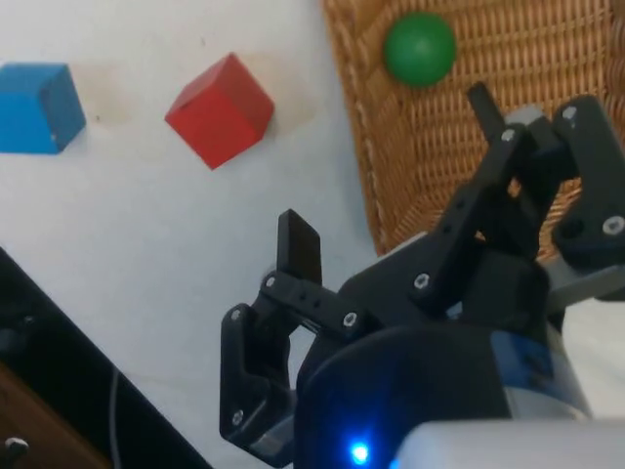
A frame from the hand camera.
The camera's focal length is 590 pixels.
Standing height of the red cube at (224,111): 2.0 inches
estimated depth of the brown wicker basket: 17.1 inches
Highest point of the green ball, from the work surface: 2.0 inches
